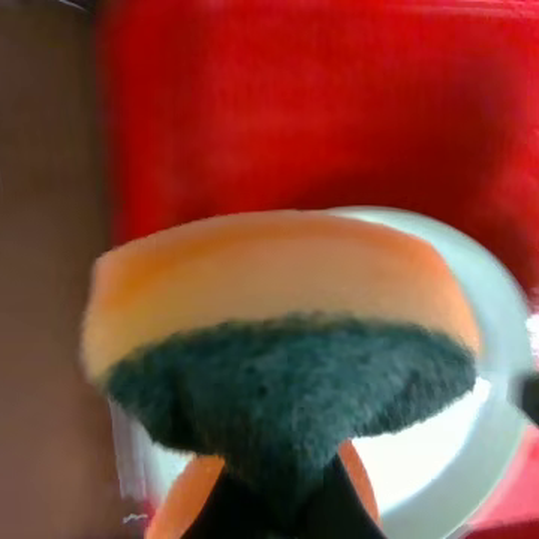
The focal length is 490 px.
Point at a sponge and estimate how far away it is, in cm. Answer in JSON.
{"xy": [282, 342], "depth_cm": 6.5}
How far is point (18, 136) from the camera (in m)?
0.186
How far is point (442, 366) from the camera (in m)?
0.073
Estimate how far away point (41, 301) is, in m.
0.201
